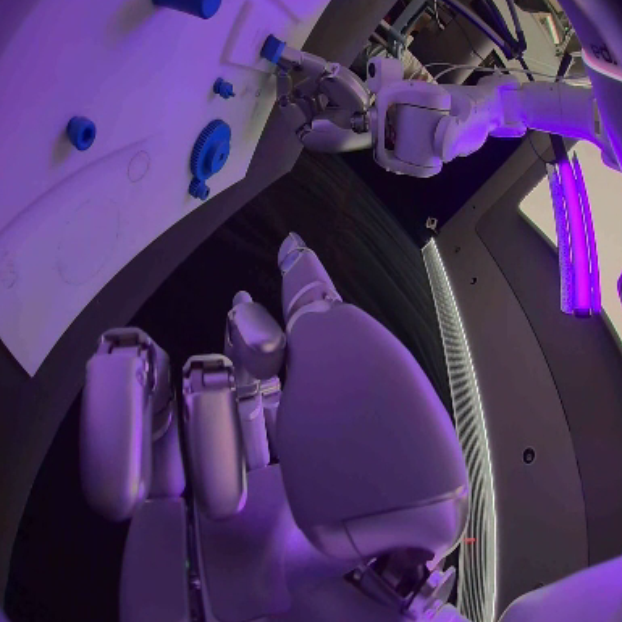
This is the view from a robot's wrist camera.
The depth of the spot at pixel (165, 238) is 0.8 ft.
In camera coordinates, the spot at pixel (490, 320) has a depth of 4.8 ft.
As for the spot at pixel (286, 149) and the spot at pixel (446, 243), the farther away is the spot at pixel (446, 243).
